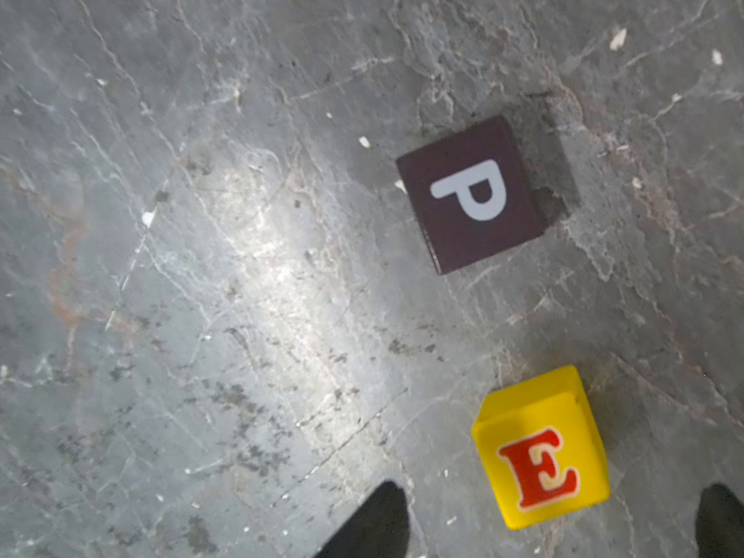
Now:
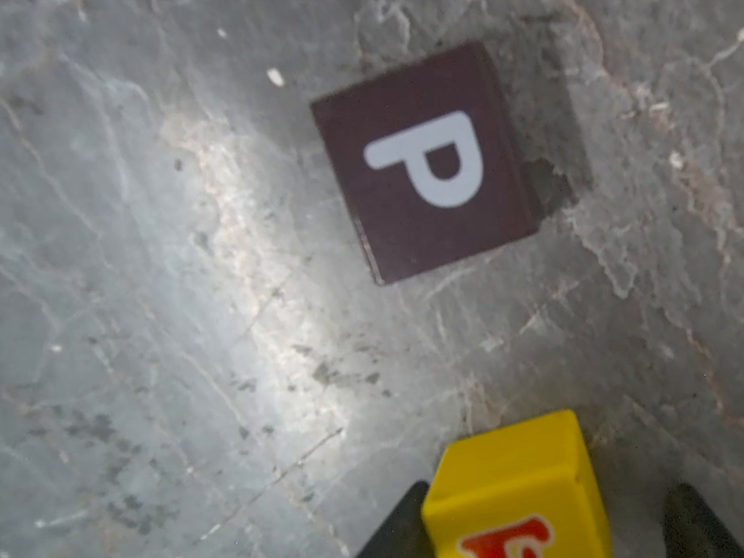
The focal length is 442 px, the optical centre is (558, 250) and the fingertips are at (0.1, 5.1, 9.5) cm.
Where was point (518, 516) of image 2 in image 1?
[537, 428]
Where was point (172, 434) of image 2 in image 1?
[286, 397]
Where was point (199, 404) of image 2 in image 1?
[307, 374]
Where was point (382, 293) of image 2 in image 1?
[437, 286]
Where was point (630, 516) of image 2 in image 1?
[622, 446]
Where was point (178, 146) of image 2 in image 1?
[298, 191]
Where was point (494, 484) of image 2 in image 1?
[520, 408]
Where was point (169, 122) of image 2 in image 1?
[292, 175]
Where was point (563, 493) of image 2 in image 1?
[568, 410]
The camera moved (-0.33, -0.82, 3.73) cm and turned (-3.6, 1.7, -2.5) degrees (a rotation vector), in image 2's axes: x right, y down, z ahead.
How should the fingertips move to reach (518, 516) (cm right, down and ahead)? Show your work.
Same point in image 1: (537, 428)
Lens distortion: small
Without the rotation = (537, 428) rotated by (3.6, -1.7, 2.5) degrees = (517, 395)
Parallax in y = 395 − 516 = -121 px
Pixels from centre = 395 − 250 = 145 px
Depth = (focal length × move down − pixels from centre × move ahead) / parallax = (442 × (-0.82) − 145 × 3.73) / (-121) = (-362.44 − 540.85) / (-121) = -903.29 / (-121) = 7.5 cm
Right of the camera ≈ -0.7 cm
Down from the camera ≈ 4.2 cm
Offset = (right, down, depth) − fingertips = (-0.7, 4.2, 7.5) − (0.1, 5.1, 9.5) = (-0.8, -0.9, -2.0) cm
Between the fingers? maybe
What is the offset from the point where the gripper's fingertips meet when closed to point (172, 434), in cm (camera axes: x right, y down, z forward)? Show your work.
Same point in image 1: (286, 397)
Lens distortion: small
Without the rotation = (286, 397) rotated by (3.6, -1.7, 2.5) degrees = (267, 357)
Parallax in x = 267 − 172 = 95 px
Pixels from centre = 267 − 558 = -291 px
Depth = (focal length × move right − pixels from centre × move ahead) / parallax = (442 × (-0.33) − (-291) × 3.73) / 95 = (-145.86 − (-1085.43)) / 95 = 939.57 / 95 = 9.9 cm
Right of the camera ≈ -8.7 cm
Down from the camera ≈ 3.9 cm
Offset = (right, down, depth) − fingertips = (-8.7, 3.9, 9.9) − (0.1, 5.1, 9.5) = (-8.8, -1.2, 0.4) cm
Between the fingers? no
